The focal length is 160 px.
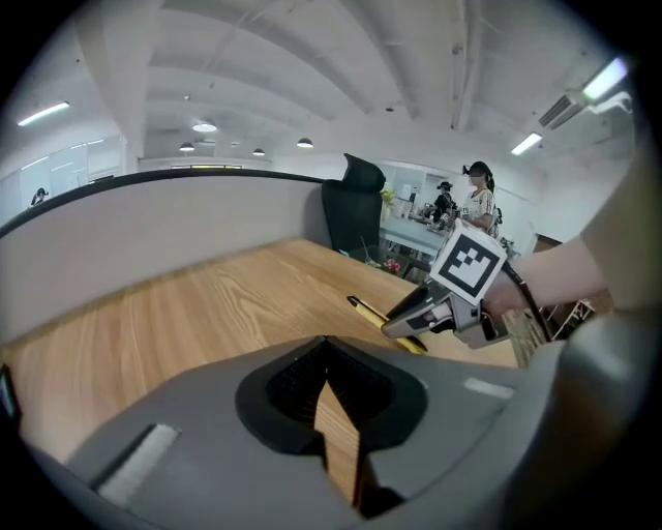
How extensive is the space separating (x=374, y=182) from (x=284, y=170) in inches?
274.58

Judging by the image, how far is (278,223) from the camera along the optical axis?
1.963ft

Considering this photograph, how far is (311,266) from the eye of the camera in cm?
46.8

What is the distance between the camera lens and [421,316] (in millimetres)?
174

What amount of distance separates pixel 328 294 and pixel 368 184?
2.277 ft

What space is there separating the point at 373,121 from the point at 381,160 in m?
1.342

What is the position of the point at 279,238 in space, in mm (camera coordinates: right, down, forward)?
(-201, -102, 629)

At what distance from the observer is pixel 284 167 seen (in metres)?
6.211

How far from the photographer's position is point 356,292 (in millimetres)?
384

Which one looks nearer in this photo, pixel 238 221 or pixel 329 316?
pixel 329 316

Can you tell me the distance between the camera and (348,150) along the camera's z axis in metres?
4.686

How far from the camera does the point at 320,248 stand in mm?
597

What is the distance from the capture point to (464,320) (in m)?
0.148

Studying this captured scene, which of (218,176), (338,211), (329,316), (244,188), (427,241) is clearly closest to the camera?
(329,316)

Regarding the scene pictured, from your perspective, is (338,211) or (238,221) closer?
(238,221)

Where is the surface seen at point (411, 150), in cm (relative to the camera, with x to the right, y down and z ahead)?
(247.8, -335.6, 372.3)

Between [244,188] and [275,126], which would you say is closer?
[244,188]

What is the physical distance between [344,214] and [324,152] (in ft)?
19.242

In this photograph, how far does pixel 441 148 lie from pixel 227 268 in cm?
556.9

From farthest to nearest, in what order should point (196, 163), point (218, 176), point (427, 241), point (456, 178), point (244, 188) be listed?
point (196, 163) → point (456, 178) → point (427, 241) → point (244, 188) → point (218, 176)

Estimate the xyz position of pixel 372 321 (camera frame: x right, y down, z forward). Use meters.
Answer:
(0.068, 0.089, 0.224)

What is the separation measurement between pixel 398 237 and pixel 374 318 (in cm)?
96.7

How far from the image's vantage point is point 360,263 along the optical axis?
20.79 inches
